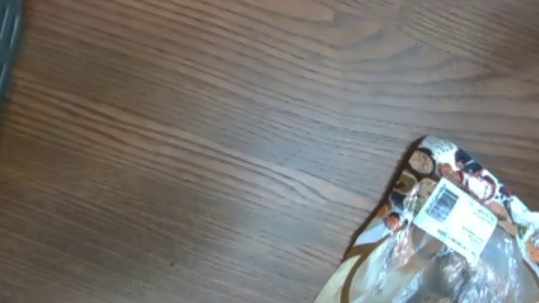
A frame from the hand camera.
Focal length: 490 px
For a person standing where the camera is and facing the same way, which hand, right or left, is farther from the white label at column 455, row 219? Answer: left
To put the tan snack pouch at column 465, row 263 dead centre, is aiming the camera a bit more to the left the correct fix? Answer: no
